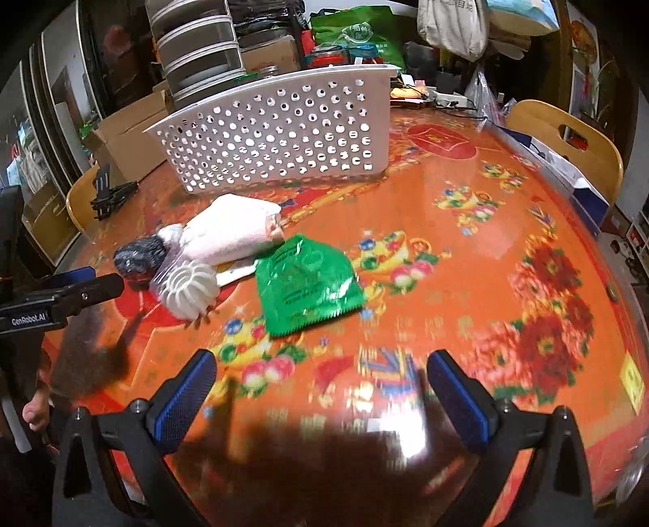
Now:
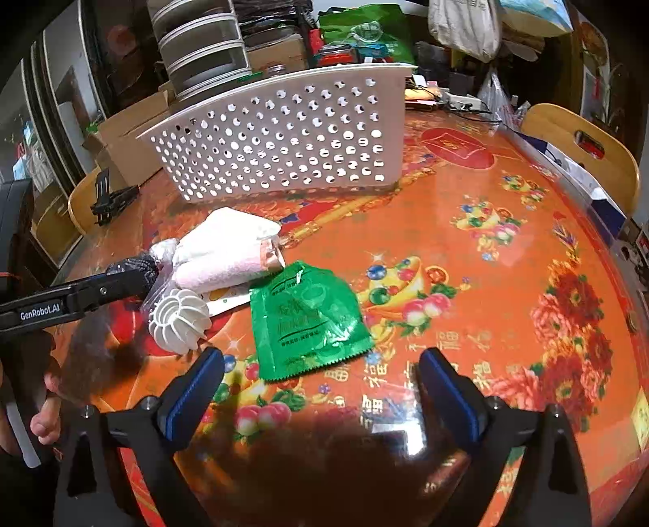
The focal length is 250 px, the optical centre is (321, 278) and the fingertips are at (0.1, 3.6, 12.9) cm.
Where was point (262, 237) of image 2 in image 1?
[264, 216]
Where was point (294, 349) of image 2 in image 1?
[296, 306]
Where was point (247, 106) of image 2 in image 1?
[249, 103]
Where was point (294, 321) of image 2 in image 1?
[296, 282]
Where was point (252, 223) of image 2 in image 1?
[255, 205]
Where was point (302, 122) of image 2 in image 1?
[299, 118]
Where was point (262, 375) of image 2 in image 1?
[268, 330]
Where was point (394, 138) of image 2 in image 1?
[381, 132]
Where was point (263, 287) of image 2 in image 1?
[267, 258]
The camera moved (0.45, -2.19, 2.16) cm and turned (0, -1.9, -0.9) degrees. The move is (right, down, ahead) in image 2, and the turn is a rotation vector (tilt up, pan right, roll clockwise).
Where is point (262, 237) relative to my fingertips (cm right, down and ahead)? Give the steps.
In image 1: (264, 216)
Lens distortion: too large to triangulate
Depth ≈ 18.3 cm
Right of the camera ≈ -4.5 cm
Down from the camera ≈ -3.1 cm
From the fingertips = (right, down, depth) - fingertips = (-4.5, -3.1, 18.3) - (0.1, 3.6, 12.9) = (-4.6, -6.7, 5.4) cm
Would the fingertips close on that exact spot? no
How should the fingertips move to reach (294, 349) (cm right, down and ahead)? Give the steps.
In image 1: (296, 306)
Lens distortion: small
With the camera's turn undone = (296, 306) rotated by (0, 1.9, 0.9) degrees = (304, 306)
Shift in y = 306 - 349 = -43 px
Pixels from centre = 306 - 278 = 28 px
Depth = (focal length · move down - pixels from centre · move ahead) / shift = (250 · (-2.19) - 28 · 2.16) / (-43) = (-547.5 - 60.48) / (-43) = -607.98 / (-43) = 14.1 cm
Right of the camera ≈ -1.6 cm
Down from the camera ≈ 4.2 cm
From the fingertips = (right, down, depth) - fingertips = (-1.6, 4.2, 14.1) - (0.1, 3.6, 12.9) = (-1.7, 0.6, 1.2) cm
Would the fingertips close on that exact spot? maybe
